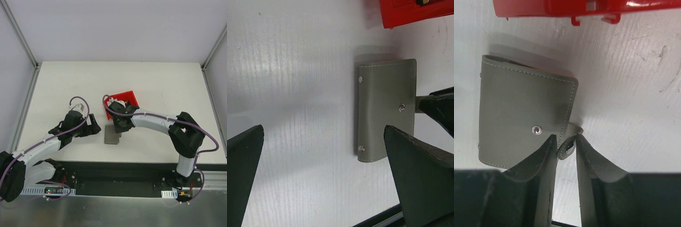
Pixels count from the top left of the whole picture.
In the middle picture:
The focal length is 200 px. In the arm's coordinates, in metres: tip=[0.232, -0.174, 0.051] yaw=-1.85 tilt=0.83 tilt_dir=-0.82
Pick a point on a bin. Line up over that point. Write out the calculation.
Bin: at (401, 7)
Where the gripper would land: (302, 117)
Error right in the picture ≈ 0.072 m
Error up in the picture ≈ 0.093 m
Picture right, in the arm's axes = (cos(yaw), sin(yaw)) = (cos(-1.85), sin(-1.85)) = (-0.276, -0.961)
Picture up, in the arm's axes = (-sin(yaw), cos(yaw)) = (0.961, -0.276)
Move = error right * picture right + error up * picture up = 0.072 * (-0.276, -0.961) + 0.093 * (0.961, -0.276) = (0.070, -0.095) m
Target = tip + move = (0.232, -0.174) + (0.070, -0.095) = (0.302, -0.269) m
Distance to move = sqrt(0.070^2 + (-0.095)^2) = 0.118 m
Lined up before the move (within 0.02 m)? 0.118 >= 0.02, so no
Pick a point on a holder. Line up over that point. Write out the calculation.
Holder: at (386, 110)
Where the gripper would land: (302, 117)
Error right in the picture ≈ 0.086 m
Error up in the picture ≈ 0.000 m
Picture right, in the arm's axes = (cos(yaw), sin(yaw)) = (cos(-1.85), sin(-1.85)) = (-0.276, -0.961)
Picture up, in the arm's axes = (-sin(yaw), cos(yaw)) = (0.961, -0.276)
Move = error right * picture right + error up * picture up = 0.086 * (-0.276, -0.961) + 0.000 * (0.961, -0.276) = (-0.024, -0.083) m
Target = tip + move = (0.232, -0.174) + (-0.024, -0.083) = (0.208, -0.257) m
Distance to move = sqrt((-0.024)^2 + (-0.083)^2) = 0.086 m
Lined up before the move (within 0.02 m)? 0.086 >= 0.02, so no
